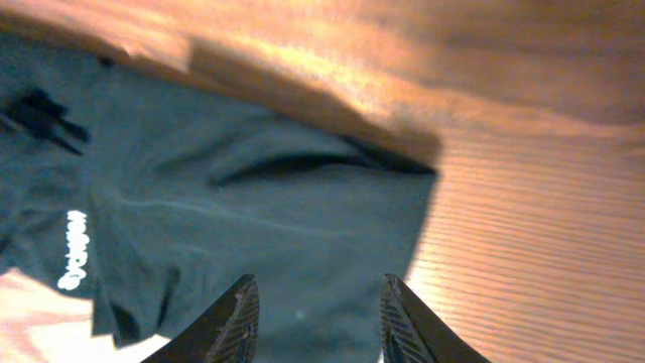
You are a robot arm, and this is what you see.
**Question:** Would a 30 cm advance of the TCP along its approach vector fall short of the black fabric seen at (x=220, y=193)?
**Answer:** no

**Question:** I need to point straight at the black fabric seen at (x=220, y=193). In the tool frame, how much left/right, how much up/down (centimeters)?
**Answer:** left 6.9 cm, down 3.0 cm

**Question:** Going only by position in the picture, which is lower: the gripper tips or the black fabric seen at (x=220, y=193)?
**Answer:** the gripper tips

